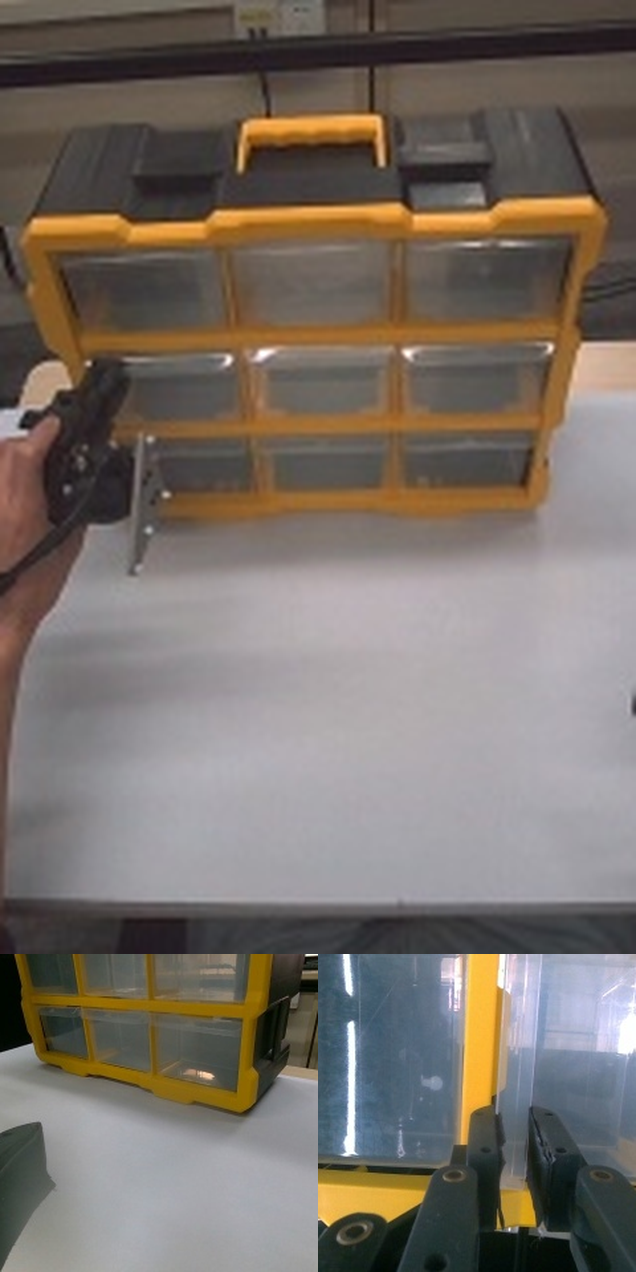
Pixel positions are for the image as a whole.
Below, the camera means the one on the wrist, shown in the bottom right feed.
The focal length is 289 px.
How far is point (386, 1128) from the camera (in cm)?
10.1
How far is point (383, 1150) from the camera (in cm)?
10.2
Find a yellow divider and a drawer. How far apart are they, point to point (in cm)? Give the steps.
Yellow divider: at (481, 1039), depth ≈ 9.1 cm
Drawer: at (594, 1067), depth ≈ 10.0 cm
Difference in the image plane ≈ 4.0 cm
Depth difference = 10.0 − 9.1 = 0.9 cm
Distance = √(difference in the image plane² + depth difference²) = √(4.0² + 0.9²) = 4.1 cm
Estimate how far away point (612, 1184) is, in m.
0.068
